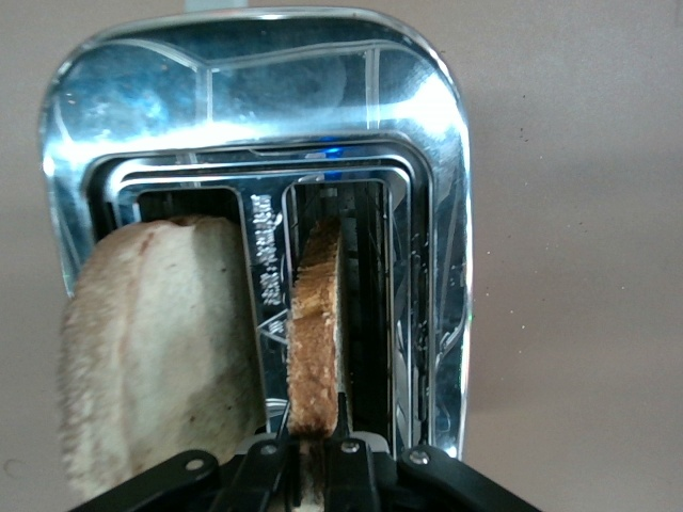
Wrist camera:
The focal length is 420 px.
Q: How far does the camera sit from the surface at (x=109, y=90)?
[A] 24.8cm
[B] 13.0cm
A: B
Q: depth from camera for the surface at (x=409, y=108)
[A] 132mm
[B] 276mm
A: A
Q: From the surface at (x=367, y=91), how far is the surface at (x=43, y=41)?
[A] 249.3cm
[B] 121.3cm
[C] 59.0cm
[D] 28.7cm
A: D
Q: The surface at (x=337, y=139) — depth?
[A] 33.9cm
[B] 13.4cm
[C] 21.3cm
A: B
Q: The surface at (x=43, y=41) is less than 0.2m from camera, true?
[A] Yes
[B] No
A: B
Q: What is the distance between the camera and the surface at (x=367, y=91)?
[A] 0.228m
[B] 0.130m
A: B
